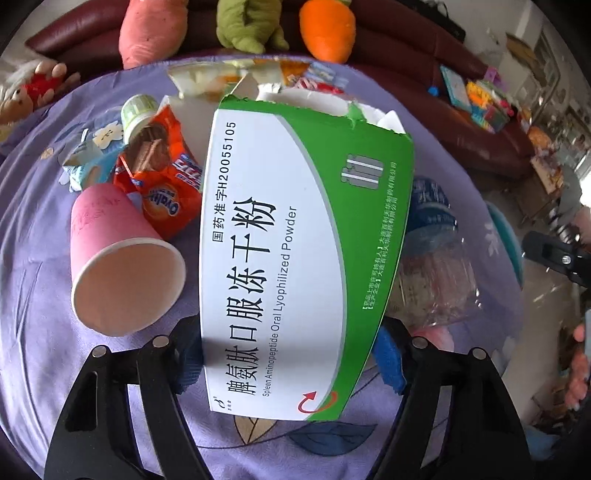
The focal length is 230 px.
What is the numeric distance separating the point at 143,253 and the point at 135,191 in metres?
0.06

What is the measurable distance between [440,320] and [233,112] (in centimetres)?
17.0

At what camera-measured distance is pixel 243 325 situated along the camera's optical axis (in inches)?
3.00

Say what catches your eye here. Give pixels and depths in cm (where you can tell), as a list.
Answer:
- glossy orange snack wrapper (162, 173): 12.8 cm
- torn green-and-white cardboard medicine box (295, 236): 7.0 cm
- pink paper cup (125, 258)

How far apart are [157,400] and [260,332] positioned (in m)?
0.04

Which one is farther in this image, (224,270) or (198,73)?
(198,73)

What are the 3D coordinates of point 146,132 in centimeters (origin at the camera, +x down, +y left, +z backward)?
(-7.8, 10.4, -12.7)

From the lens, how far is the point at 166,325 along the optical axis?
133mm

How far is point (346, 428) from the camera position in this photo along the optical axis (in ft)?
0.36

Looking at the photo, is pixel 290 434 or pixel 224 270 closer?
pixel 224 270

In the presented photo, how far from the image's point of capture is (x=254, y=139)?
6.3cm

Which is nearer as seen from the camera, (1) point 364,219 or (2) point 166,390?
(2) point 166,390

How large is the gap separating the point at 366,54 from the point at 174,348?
3.937ft

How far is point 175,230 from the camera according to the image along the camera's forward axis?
0.16 metres

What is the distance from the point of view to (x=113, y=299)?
100 mm

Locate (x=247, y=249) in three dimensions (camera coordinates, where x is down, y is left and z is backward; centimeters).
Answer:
(0.3, 1.3, -7.0)

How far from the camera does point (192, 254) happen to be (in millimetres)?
162

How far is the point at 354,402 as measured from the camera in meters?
0.12
